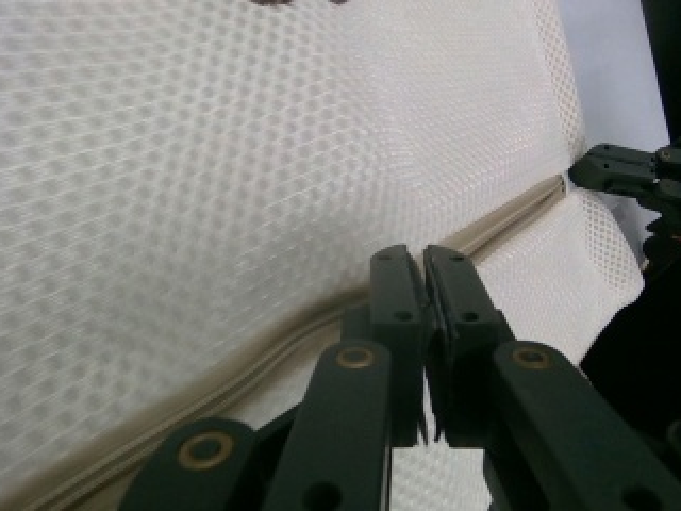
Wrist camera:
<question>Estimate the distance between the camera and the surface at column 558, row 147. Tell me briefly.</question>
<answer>It's roughly 24.6 cm from the lens.</answer>
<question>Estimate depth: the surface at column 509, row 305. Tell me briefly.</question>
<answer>Its depth is about 19.5 cm.</answer>
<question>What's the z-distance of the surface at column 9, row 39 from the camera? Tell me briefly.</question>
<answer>9.7 cm.</answer>
